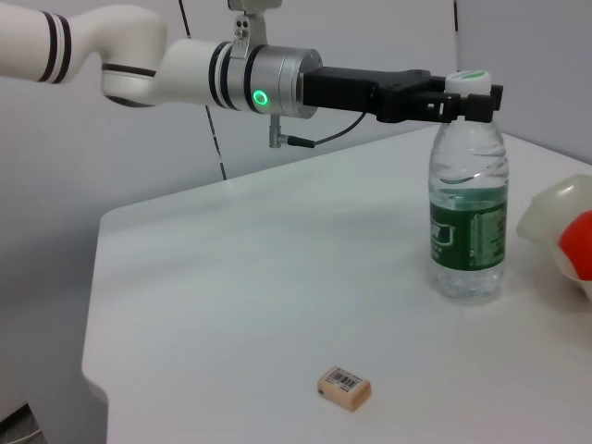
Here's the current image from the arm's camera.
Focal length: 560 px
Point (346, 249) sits 23.3 inches from the camera.
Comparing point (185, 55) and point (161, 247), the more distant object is point (161, 247).
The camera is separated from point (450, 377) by 15.5 inches.
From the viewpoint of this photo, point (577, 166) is 26.6 inches away.
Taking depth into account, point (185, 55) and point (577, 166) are 18.7 inches apart.
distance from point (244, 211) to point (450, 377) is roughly 16.0 inches
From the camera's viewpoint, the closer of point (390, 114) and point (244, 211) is point (390, 114).
